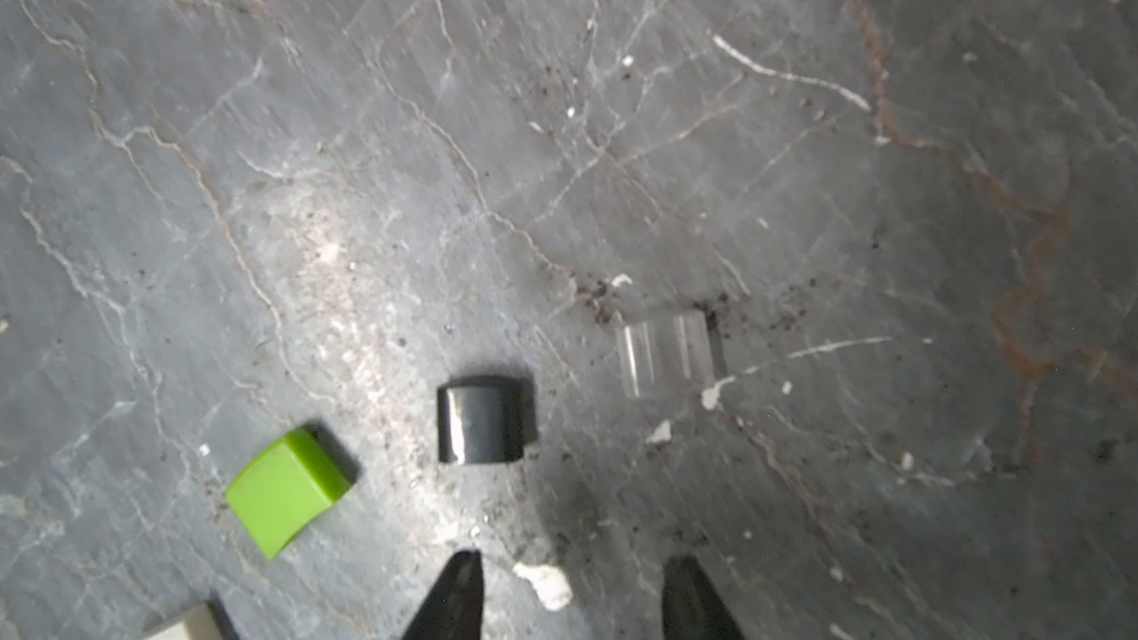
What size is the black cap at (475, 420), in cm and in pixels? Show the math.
Physical size ≈ 1.6 cm
Edge pixels: (437, 420), (521, 420)
Size in the image = 521 − 437 = 84 px
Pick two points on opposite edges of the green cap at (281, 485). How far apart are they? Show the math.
Physical size ≈ 1.6 cm
Edge pixels: (256, 458), (312, 520)
Size in the image = √((312 − 256)² + (520 − 458)²) = 84 px
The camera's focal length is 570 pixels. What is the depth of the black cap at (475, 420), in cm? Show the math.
Depth = focal length × physical size / size in the image = 570 × 1.6 / 84 = 10.9 cm
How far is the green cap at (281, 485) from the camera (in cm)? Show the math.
Depth = focal length × physical size / size in the image = 570 × 1.6 / 84 = 10.9 cm
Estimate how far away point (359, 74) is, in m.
0.12
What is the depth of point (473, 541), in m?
0.12
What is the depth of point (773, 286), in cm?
11.4
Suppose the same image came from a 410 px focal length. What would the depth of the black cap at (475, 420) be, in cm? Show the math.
Depth = focal length × physical size / size in the image = 410 × 1.6 / 84 = 7.8 cm
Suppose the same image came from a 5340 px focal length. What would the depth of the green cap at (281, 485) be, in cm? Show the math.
Depth = focal length × physical size / size in the image = 5340 × 1.6 / 84 = 101.7 cm
